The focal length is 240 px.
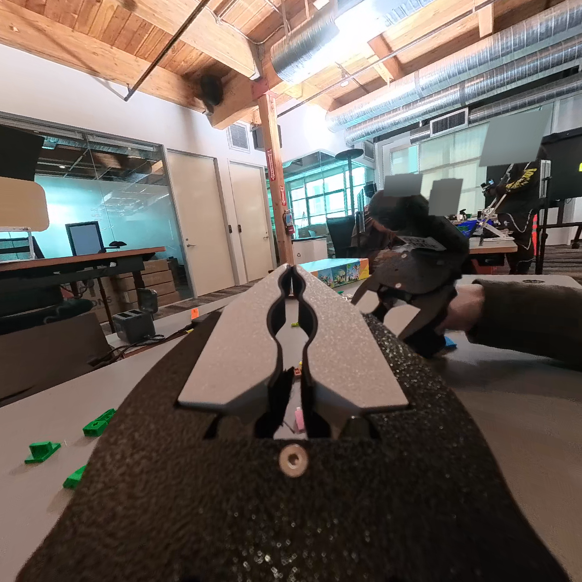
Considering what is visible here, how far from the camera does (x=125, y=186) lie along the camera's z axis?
341.9 centimetres

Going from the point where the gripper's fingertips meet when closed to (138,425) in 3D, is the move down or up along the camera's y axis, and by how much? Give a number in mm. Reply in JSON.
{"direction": "down", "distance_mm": 48}

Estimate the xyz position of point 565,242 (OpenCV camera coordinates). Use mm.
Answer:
(5467, -963, 4863)

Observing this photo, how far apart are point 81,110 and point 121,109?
48.6 cm

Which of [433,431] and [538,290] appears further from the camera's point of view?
[538,290]

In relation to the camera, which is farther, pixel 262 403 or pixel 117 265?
pixel 117 265

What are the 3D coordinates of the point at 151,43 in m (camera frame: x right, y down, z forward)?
(-1.787, -3.165, 3.127)

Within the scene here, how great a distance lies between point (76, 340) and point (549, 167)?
130.70 inches

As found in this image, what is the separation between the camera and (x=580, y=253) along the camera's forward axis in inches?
154.38

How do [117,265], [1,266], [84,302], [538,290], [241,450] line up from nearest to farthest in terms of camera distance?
[241,450]
[538,290]
[1,266]
[117,265]
[84,302]

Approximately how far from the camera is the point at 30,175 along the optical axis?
116.4 cm

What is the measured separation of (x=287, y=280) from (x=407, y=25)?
5165 millimetres

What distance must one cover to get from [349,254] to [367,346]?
2.257 m

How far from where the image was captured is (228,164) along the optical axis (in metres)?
4.644

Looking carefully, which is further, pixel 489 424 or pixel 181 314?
pixel 181 314

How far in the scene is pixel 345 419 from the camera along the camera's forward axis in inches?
2.64

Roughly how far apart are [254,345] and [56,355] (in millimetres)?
504

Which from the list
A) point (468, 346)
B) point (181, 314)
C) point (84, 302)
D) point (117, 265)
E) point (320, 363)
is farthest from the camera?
point (84, 302)

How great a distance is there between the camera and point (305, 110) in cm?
462.1

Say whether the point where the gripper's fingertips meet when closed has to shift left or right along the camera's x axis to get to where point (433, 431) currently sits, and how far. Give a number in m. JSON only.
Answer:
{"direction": "right", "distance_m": 0.034}

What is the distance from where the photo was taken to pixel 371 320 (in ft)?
0.304

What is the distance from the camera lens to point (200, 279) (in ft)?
14.239

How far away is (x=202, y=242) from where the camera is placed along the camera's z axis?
4.354 metres

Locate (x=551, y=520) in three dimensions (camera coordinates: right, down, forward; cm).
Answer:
(13.3, 11.7, 12.4)

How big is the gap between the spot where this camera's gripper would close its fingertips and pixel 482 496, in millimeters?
124

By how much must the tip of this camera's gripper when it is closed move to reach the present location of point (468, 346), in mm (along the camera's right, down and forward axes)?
(218, 83, 148)

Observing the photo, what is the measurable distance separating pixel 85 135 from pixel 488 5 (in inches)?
191.43
